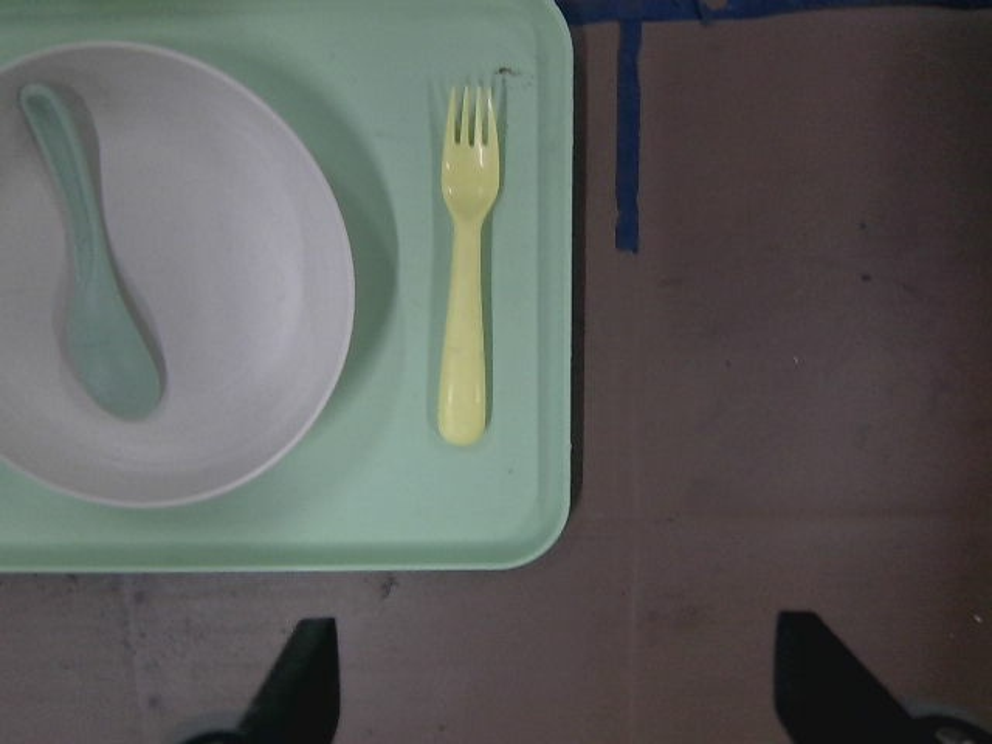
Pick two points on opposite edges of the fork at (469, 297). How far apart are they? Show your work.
True size: about 16.0 cm
Edge pixels: (468, 444), (471, 89)
Apparent size = sqrt((471 - 468)^2 + (444 - 89)^2) = 355 px
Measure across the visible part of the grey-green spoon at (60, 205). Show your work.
True size: about 14.9 cm
Edge pixels: (22, 89), (132, 419)
Apparent size = sqrt((132 - 22)^2 + (419 - 89)^2) = 348 px
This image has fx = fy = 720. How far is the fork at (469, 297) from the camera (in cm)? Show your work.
Depth = focal length * true size / apparent size = 720 * 16.0 / 355 = 32.5 cm
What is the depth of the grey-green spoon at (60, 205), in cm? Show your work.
Depth = focal length * true size / apparent size = 720 * 14.9 / 348 = 30.8 cm
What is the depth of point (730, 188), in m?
0.321
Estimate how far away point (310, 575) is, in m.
0.355
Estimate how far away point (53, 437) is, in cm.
33.9
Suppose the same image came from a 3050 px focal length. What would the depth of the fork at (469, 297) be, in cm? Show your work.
Depth = focal length * true size / apparent size = 3050 * 16.0 / 355 = 137.5 cm
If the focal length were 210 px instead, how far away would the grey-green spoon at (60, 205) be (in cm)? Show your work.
Depth = focal length * true size / apparent size = 210 * 14.9 / 348 = 9.0 cm
